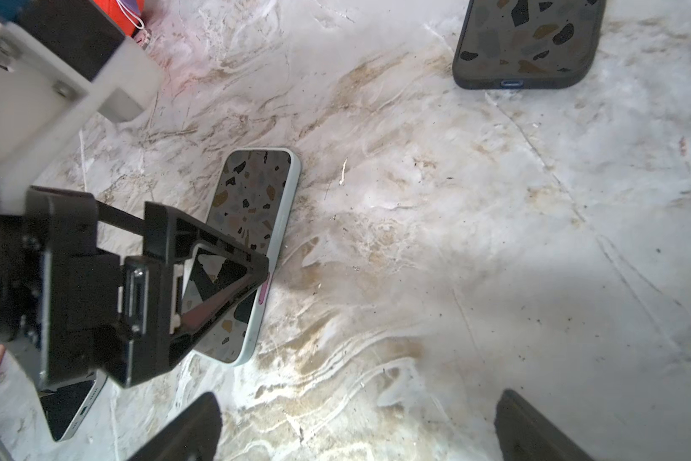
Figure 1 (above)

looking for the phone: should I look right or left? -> right
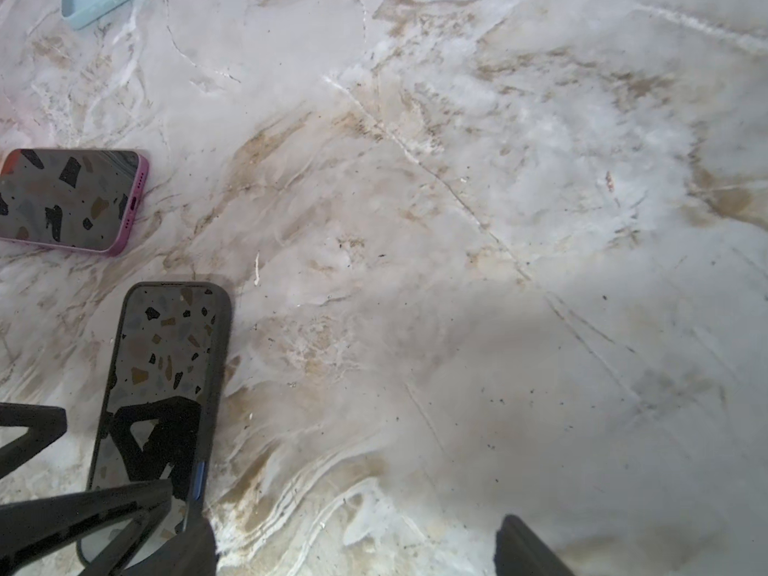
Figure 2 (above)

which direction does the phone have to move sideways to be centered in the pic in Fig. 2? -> right
